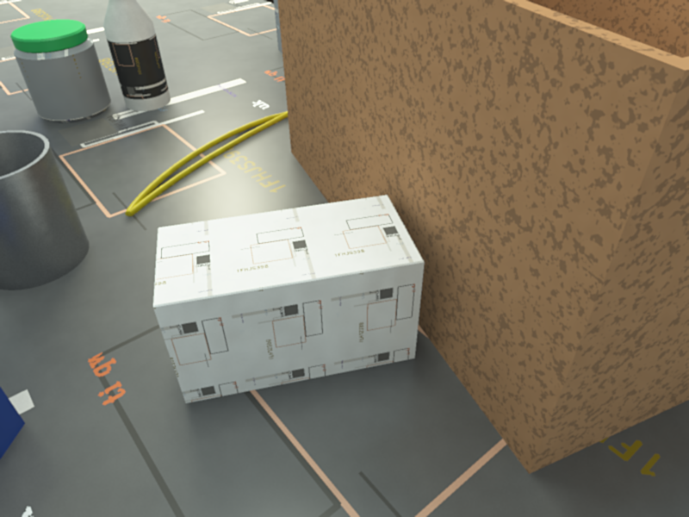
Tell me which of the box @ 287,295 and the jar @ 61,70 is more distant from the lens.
The jar
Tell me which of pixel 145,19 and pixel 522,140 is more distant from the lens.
Pixel 145,19
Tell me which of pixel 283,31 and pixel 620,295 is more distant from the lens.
Pixel 283,31
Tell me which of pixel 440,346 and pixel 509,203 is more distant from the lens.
Pixel 440,346
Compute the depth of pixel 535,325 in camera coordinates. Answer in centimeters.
25.0 centimeters
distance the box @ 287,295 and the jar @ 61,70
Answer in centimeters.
47.9 centimeters
